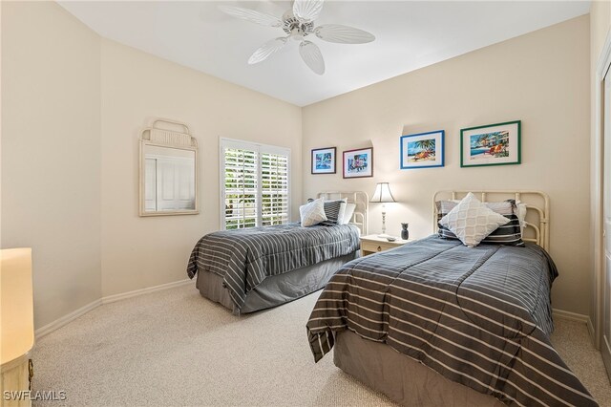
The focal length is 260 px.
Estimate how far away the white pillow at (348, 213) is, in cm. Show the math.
Edges: (351, 203), (345, 224)
Actual size ≈ 33.9 cm
Apparent size = √((351 - 345)² + (224 - 203)²) = 22 px
Depth = focal length × actual size / apparent size = 260 × 33.9 / 22 = 400.6 cm
